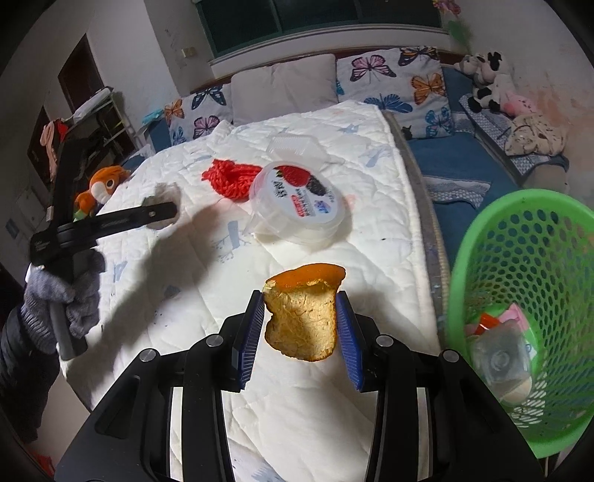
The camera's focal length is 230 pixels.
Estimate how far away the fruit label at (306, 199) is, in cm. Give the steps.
Physical span ≈ 7.2 cm
Edge pixels: (269, 172), (333, 219)
Span in pixels = √((333 - 269)² + (219 - 172)²) = 79 px
Distance from the camera = focal length · physical span / span in pixels = 230 · 7.2 / 79 = 21.0 cm
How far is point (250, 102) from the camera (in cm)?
102.8
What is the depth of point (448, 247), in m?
0.498
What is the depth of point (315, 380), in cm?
13.5
